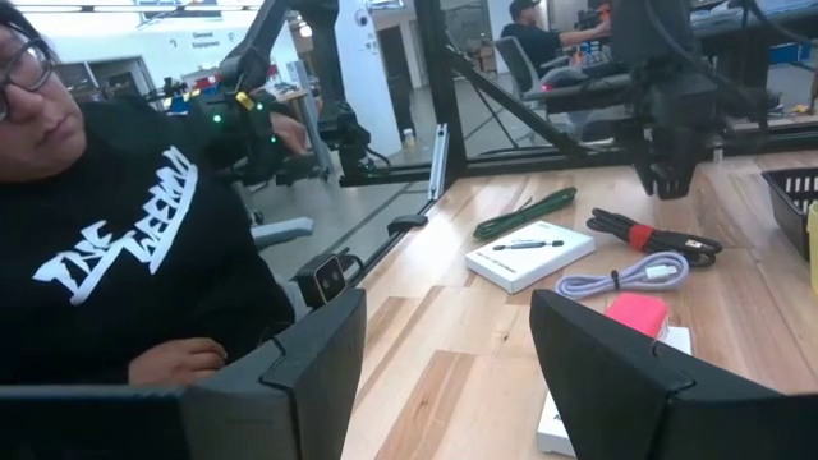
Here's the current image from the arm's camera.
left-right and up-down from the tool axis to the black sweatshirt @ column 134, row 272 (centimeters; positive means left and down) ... 28.5, 12.6
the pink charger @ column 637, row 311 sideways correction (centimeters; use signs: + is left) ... -14.2
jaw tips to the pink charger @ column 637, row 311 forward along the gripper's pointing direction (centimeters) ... 14.5
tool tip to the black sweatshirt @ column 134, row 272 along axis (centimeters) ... 27.3
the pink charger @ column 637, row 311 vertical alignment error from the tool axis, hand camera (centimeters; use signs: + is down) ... 9.1
